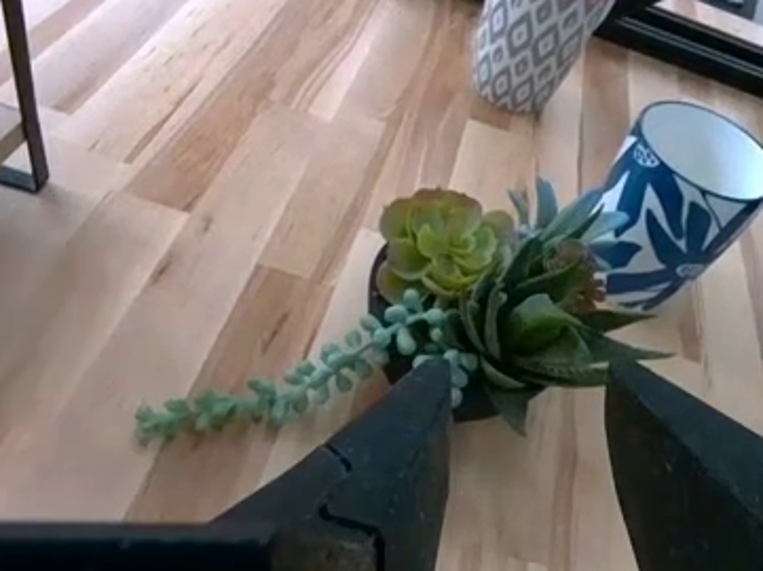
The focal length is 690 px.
If I push the blue-flowered mug from its right side, will it move away from the centre or toward the centre of the photo?
toward the centre
Keeping the blue-flowered mug visible while masking the plant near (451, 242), from which side of the image should a card slide in: right or left?
left
